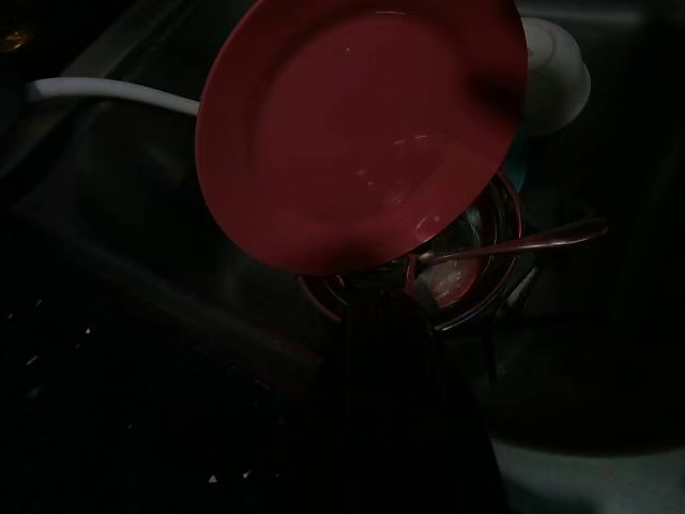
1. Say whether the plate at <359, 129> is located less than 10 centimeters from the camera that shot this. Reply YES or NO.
NO
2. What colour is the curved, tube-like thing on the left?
It looks white or pale grey.
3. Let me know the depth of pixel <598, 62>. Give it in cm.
Around 40.4 centimeters
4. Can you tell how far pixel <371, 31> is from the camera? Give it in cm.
Around 21.6 centimeters
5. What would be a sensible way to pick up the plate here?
Grip it by the rim.
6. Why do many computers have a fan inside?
A fan moves air across hot parts such as the processor so they don't overheat.
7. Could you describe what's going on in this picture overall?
This is a very dim view looking down at what appears to be a kitchen sink with dishes in it. A plate is tilted over a round container that has a utensil handle sticking out, and a pale rounded dish sits behind them. A dark shape, probably the gripper, reaches in from the bottom of the picture.
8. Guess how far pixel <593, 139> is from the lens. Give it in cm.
Around 36.8 centimeters
